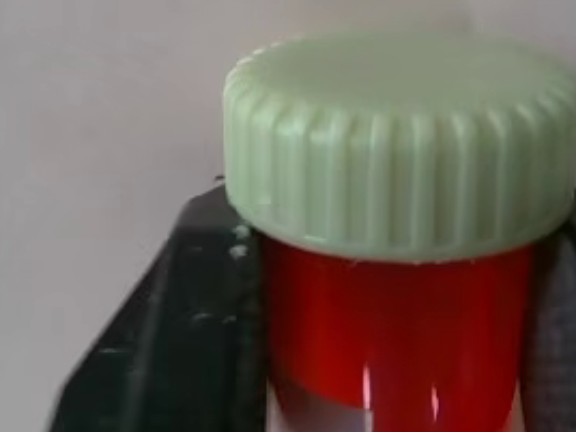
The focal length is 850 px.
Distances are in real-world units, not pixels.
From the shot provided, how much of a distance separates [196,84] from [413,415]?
0.042m

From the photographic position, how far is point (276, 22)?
9.0cm

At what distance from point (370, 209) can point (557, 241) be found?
21 mm

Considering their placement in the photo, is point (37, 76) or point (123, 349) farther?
point (37, 76)

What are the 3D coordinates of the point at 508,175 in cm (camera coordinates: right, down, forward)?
(2.0, -0.4, 7.7)

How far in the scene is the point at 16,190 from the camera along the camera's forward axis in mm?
102

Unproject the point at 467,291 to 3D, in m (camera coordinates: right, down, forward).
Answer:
(0.017, 0.007, 0.082)

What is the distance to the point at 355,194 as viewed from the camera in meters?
0.076

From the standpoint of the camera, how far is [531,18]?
0.087m

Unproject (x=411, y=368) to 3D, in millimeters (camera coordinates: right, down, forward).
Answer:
(12, 15, 85)

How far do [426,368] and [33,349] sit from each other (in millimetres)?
53

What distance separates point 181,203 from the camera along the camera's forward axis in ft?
0.320

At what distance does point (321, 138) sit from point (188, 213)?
2.1 cm

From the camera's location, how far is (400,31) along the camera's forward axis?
0.290 feet

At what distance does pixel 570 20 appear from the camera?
0.287 feet

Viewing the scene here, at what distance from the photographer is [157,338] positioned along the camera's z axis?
0.072m

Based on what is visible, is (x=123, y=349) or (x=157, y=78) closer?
(x=123, y=349)

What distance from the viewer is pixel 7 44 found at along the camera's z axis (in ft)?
0.311
